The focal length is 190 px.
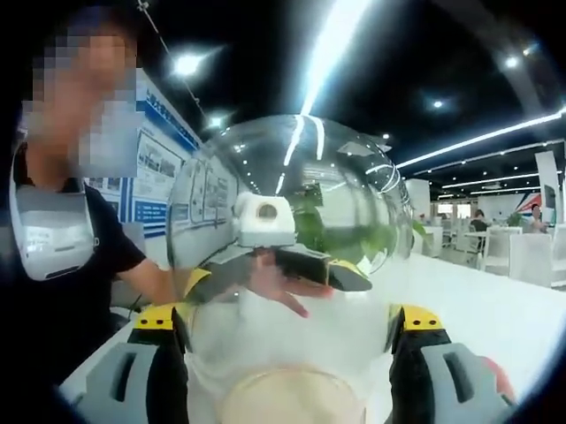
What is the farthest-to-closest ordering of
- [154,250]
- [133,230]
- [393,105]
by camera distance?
[393,105]
[154,250]
[133,230]

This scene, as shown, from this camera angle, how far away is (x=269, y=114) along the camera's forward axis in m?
2.936

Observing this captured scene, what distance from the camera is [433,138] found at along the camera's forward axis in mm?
2663

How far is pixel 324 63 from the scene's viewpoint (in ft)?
5.098

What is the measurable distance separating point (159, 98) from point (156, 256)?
1991 mm

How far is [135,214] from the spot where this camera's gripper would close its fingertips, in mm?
2133

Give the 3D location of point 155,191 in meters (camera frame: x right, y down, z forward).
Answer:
(-1.685, -0.334, 1.879)

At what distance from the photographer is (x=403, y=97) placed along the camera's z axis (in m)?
1.997

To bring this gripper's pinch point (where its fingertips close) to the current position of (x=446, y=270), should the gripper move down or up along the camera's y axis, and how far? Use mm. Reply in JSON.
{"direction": "down", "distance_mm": 181}

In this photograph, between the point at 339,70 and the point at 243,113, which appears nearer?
the point at 339,70

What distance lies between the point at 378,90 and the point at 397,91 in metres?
0.299

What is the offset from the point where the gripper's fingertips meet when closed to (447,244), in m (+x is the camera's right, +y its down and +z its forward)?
(3.929, 0.607, 3.372)

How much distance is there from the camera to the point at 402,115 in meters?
2.401

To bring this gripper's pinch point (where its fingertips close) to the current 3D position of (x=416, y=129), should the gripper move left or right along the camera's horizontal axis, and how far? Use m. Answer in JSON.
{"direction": "right", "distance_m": 2.312}

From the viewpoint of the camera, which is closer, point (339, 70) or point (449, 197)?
point (339, 70)

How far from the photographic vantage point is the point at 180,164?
2.565m

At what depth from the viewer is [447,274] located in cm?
55.8

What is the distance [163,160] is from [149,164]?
1.109 feet

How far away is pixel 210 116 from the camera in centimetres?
288.9

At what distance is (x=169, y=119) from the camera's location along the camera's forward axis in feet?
6.420

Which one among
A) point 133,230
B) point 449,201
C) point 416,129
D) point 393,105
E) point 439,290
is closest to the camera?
point 439,290

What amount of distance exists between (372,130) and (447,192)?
3814 millimetres

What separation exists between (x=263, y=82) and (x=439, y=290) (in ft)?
9.421

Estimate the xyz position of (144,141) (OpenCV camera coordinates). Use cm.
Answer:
(-164.3, -85.9, 150.6)

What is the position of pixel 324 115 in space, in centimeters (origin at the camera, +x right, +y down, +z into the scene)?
(58.8, -181.9, 293.6)

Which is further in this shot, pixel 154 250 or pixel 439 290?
pixel 154 250

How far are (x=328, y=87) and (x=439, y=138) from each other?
8.012 feet
